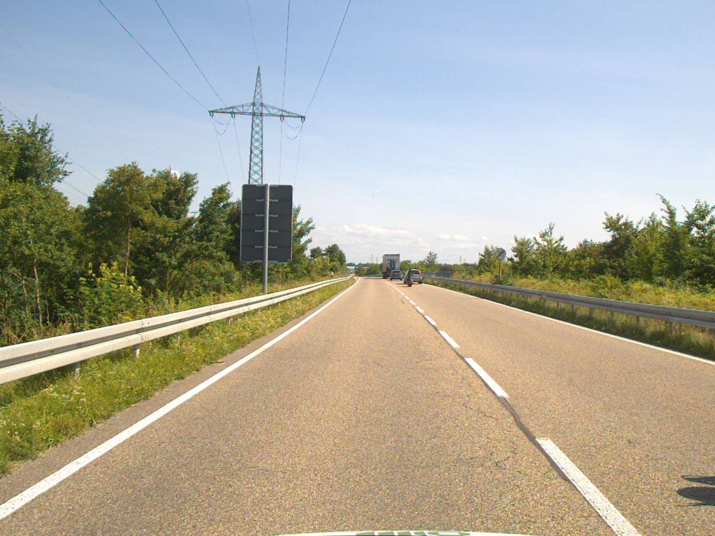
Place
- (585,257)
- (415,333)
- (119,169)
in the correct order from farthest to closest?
(585,257) > (119,169) > (415,333)

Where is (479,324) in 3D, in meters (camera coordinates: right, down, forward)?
(3.48, 1.54, 20.46)

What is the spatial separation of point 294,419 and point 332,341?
7.96 meters

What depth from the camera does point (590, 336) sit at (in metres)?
16.9

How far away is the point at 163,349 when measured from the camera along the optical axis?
10914 millimetres

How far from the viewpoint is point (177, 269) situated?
3671cm

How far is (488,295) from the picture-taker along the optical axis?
38.7 meters

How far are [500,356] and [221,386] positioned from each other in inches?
220

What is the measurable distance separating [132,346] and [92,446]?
3680 millimetres

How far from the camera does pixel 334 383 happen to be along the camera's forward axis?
379 inches

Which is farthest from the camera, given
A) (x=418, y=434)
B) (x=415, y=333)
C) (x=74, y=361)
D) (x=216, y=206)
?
(x=216, y=206)

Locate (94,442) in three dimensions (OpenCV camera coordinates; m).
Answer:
(-2.29, 1.45, 6.35)

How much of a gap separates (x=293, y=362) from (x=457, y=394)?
3760mm

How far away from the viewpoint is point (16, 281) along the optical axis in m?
26.6

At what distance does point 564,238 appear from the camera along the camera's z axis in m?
55.8

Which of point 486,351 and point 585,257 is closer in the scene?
point 486,351

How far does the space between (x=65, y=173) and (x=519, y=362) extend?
21.5 meters

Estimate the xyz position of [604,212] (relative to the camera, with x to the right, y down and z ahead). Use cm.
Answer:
(1491, -320, 4309)

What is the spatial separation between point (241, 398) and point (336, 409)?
122 cm

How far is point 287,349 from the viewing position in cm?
1383

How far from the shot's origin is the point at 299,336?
1641 centimetres

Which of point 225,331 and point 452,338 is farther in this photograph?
point 452,338

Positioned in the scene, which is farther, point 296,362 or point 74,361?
point 296,362
